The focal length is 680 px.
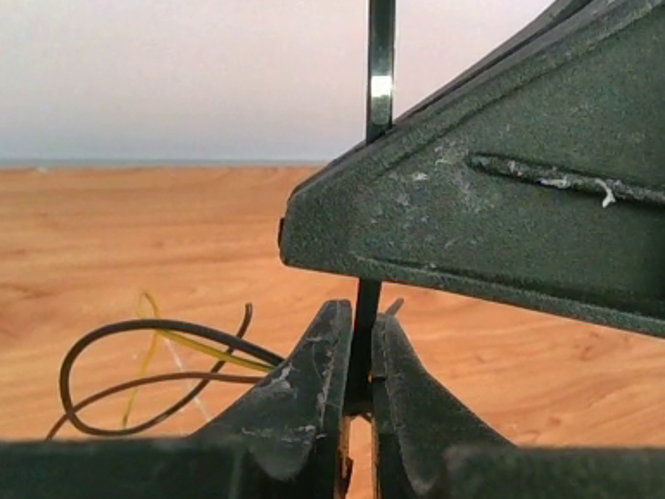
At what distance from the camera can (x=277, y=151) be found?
2.354 ft

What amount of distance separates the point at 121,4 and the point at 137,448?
1.842 feet

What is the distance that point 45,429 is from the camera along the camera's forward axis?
0.426 metres

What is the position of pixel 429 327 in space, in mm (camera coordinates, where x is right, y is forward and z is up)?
(87, 606, -70)

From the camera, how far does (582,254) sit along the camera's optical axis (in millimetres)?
123

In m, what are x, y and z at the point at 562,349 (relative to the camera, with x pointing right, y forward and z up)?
(0.223, 0.647, -0.097)

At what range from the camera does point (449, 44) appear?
70.6 centimetres

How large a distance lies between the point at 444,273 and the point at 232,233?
497 mm

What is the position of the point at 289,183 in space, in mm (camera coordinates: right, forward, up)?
(-43, 683, 66)

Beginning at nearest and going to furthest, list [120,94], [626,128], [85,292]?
[626,128]
[85,292]
[120,94]

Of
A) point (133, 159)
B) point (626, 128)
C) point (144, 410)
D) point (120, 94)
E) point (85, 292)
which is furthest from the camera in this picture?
point (133, 159)

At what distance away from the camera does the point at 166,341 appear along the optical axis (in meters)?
0.502

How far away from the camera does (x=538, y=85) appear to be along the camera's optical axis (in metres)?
0.114

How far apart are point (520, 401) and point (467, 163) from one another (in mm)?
507

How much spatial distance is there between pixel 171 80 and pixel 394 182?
1.738 feet

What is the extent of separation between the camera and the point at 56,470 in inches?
1.34

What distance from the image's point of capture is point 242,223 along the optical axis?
2.026ft

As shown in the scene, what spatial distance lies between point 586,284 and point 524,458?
0.099m

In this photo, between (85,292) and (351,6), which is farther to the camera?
(351,6)

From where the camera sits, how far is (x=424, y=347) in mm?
586

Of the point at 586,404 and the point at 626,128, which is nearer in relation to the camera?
the point at 626,128

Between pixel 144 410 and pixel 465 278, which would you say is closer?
pixel 465 278

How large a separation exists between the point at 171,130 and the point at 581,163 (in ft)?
1.869
